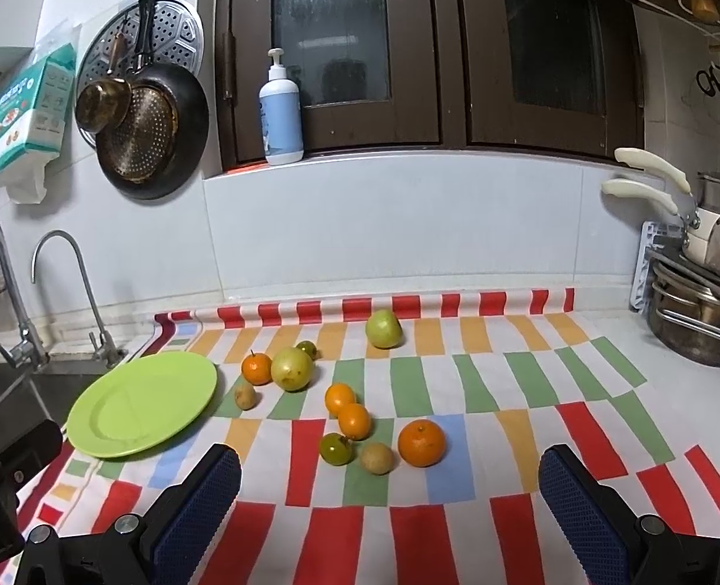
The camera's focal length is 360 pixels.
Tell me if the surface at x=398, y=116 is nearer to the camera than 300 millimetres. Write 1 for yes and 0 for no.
0
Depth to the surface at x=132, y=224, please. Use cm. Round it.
The distance between the lens and the surface at x=132, y=224 is 55 centimetres.
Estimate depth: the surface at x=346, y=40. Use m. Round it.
From where the picture was taken, the surface at x=346, y=40 is about 0.50 metres away.
